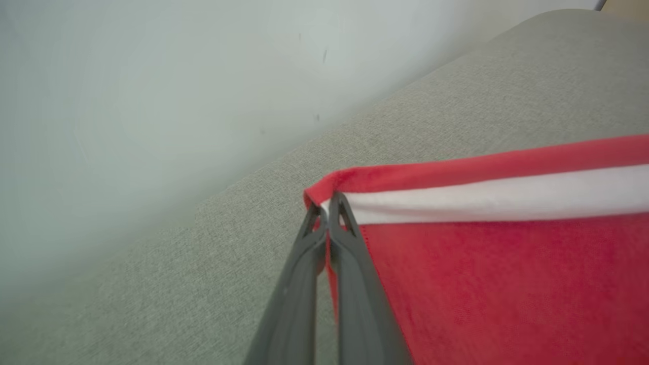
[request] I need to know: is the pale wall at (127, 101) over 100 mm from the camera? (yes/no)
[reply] Yes
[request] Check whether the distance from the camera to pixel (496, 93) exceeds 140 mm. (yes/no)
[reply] Yes
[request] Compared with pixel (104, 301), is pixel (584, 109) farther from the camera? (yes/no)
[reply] Yes
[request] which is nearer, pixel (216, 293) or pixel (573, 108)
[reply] Looks like pixel (216, 293).
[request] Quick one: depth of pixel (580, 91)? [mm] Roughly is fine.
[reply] Depth: 237 mm.
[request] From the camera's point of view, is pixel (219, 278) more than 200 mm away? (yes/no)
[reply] No
